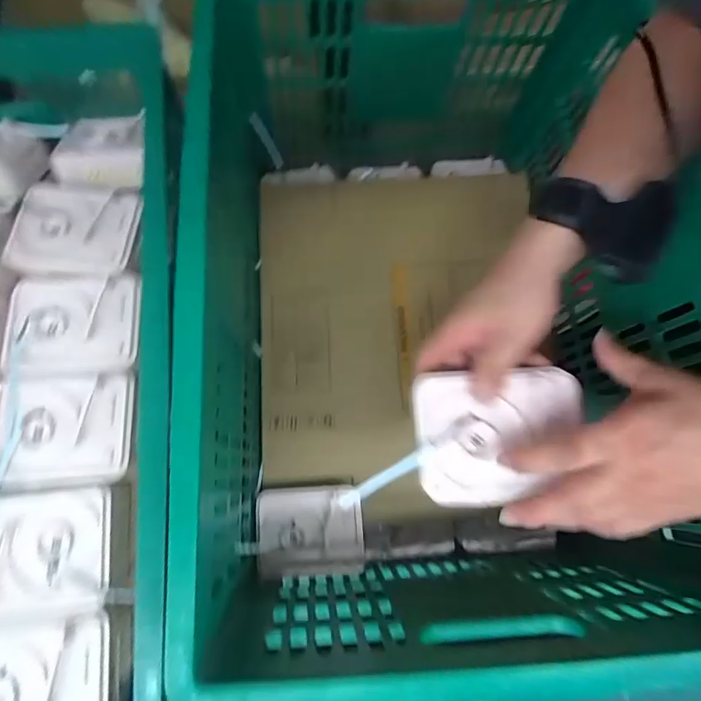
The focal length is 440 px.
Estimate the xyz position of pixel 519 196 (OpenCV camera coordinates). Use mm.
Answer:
(302, -277, 790)

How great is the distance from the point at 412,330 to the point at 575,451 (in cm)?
36.6

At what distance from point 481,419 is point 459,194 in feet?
1.862

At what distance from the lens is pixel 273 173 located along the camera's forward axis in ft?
2.345

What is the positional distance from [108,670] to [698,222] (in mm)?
621

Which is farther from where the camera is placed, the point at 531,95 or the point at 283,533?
the point at 531,95

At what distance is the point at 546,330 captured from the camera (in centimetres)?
33.2

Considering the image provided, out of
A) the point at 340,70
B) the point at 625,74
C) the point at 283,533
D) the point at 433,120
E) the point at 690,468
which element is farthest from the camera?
the point at 433,120

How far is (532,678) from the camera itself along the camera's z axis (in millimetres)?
398

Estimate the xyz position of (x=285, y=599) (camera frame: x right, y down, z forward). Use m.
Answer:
(-0.071, 0.267, 0.475)

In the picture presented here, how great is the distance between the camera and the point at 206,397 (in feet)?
1.734

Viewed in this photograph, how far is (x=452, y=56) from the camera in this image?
56.5cm

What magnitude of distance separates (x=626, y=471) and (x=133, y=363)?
405 mm

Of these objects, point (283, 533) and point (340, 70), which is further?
point (340, 70)

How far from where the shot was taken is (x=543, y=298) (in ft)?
1.081

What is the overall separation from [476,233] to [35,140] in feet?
2.235

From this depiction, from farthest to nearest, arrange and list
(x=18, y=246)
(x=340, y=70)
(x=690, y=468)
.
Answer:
(x=340, y=70) > (x=18, y=246) > (x=690, y=468)

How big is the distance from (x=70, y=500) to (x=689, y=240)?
1.969ft

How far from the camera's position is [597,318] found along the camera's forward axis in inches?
21.29

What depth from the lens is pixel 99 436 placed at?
386 mm

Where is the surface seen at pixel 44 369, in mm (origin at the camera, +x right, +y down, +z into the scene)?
(-285, 17, 397)

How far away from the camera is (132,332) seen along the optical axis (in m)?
0.416

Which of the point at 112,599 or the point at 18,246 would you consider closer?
the point at 112,599
